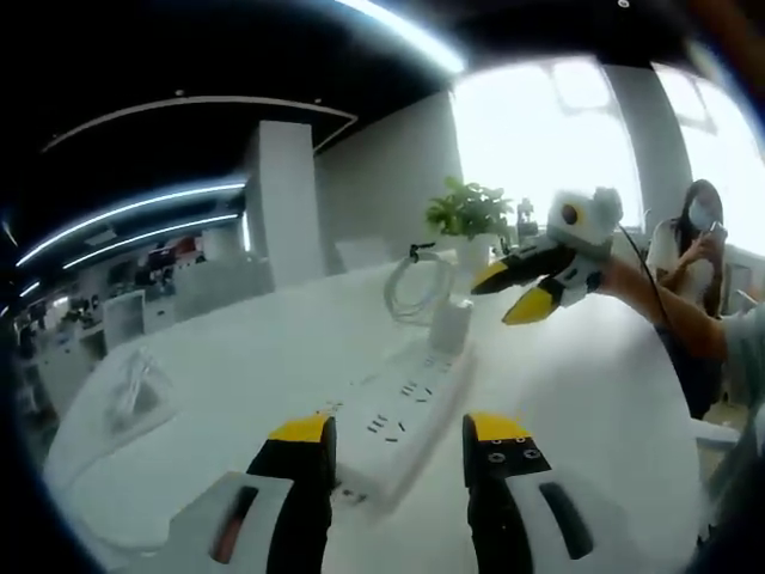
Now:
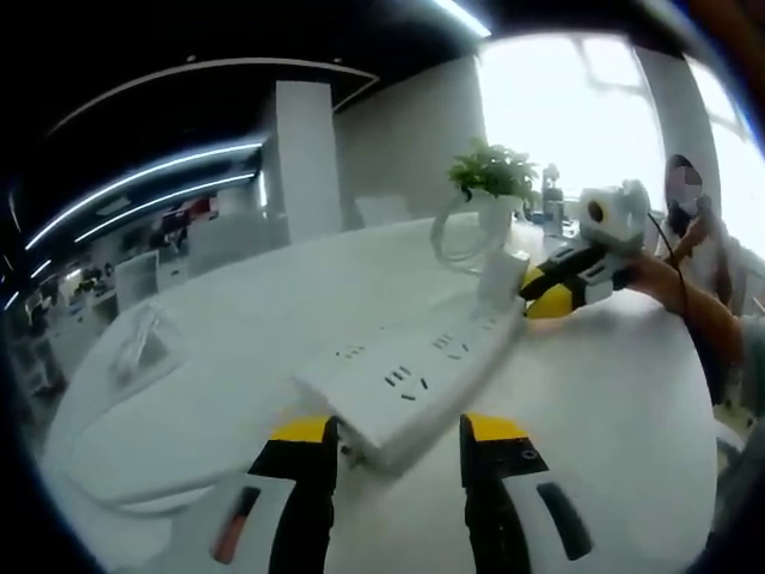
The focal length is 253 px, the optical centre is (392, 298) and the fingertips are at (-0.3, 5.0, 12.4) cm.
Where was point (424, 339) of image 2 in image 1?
[394, 388]
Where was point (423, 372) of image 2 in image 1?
[399, 417]
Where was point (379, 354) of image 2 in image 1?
[357, 406]
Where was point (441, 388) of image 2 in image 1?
[416, 428]
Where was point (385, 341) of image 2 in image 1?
[361, 394]
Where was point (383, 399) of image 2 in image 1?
[369, 444]
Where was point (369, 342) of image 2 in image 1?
[348, 396]
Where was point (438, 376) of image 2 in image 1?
[411, 419]
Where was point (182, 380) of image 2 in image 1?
[174, 430]
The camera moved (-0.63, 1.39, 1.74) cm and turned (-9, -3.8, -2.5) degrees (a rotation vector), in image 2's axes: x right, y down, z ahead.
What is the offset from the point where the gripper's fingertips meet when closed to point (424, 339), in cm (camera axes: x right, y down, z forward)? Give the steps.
Match in image 1: (394, 388)
Lens distortion: too large to triangulate
Depth by eye ≈ 17.9 cm
Right of the camera = (x - centre x) · depth / focal length = (424 - 392) · 17.9 / 253 = 2.3 cm
Down from the camera = (y - centre y) · depth / focal length = (339 - 298) · 17.9 / 253 = 2.9 cm
Offset = (right, down, depth) - fingertips = (2.3, 2.9, 17.9) - (-0.3, 5.0, 12.4) = (2.6, -2.1, 5.5) cm
Is that point where the fingertips would close? no
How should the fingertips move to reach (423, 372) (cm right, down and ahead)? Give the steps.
Match in image 1: (399, 417)
Lens distortion: too large to triangulate
Depth by eye ≈ 14.8 cm
Right of the camera = (x - centre x) · depth / focal length = (423 - 392) · 14.8 / 253 = 1.8 cm
Down from the camera = (y - centre y) · depth / focal length = (372 - 298) · 14.8 / 253 = 4.3 cm
Offset = (right, down, depth) - fingertips = (1.8, 4.3, 14.8) - (-0.3, 5.0, 12.4) = (2.1, -0.7, 2.4) cm
Is that point where the fingertips would close? no
